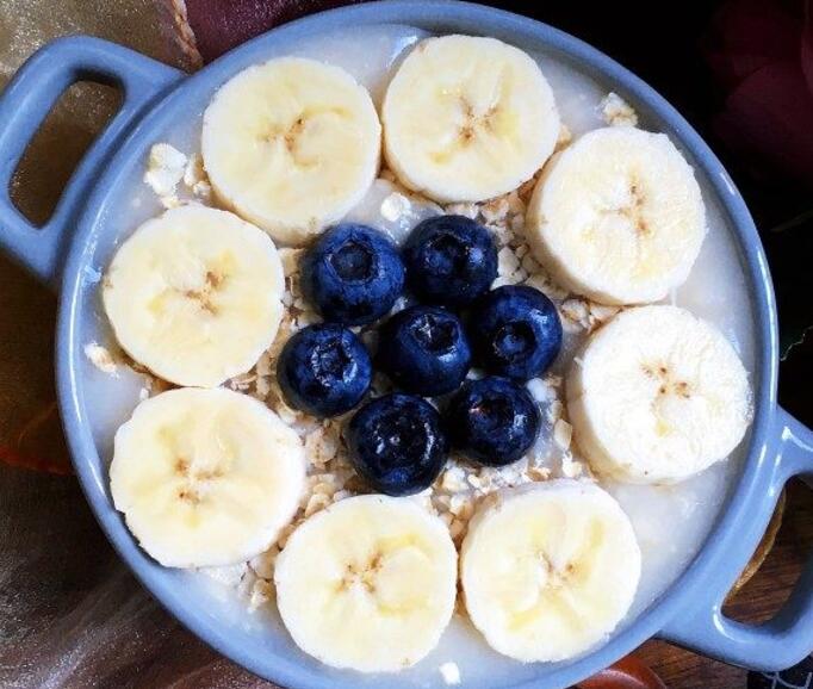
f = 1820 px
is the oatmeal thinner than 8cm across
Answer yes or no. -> no
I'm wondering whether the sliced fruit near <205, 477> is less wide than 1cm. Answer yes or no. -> no
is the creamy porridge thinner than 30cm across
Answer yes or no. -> yes
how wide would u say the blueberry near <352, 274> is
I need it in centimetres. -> roughly 1.7cm
